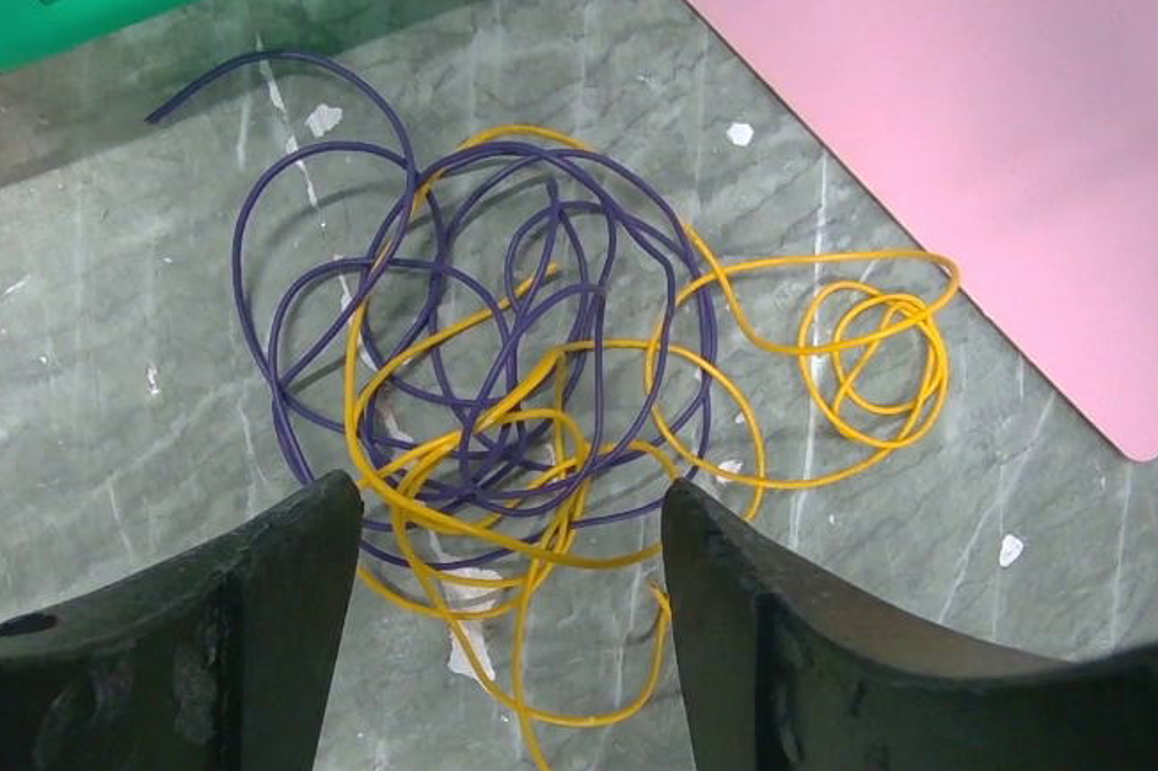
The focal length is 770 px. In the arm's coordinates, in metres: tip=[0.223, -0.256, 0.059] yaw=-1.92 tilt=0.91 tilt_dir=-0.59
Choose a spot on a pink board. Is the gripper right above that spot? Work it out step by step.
Pink board: at (1052, 105)
Going straight down, the gripper lands at: (477, 472)
Error right in the picture: about 0.186 m
Error up in the picture: about 0.110 m
Picture right, in the arm's axes = (cos(yaw), sin(yaw)) = (cos(-1.92), sin(-1.92)) = (-0.342, -0.940)
Picture up, in the arm's axes = (-sin(yaw), cos(yaw)) = (0.940, -0.342)
Move = error right * picture right + error up * picture up = 0.186 * (-0.342, -0.940) + 0.110 * (0.940, -0.342) = (0.040, -0.212) m
New position = tip + move = (0.223, -0.256) + (0.040, -0.212) = (0.263, -0.468) m
Length of the move = sqrt(0.040^2 + (-0.212)^2) = 0.216 m
Lined up (within 0.02 m)? 0.216 >= 0.02, so no
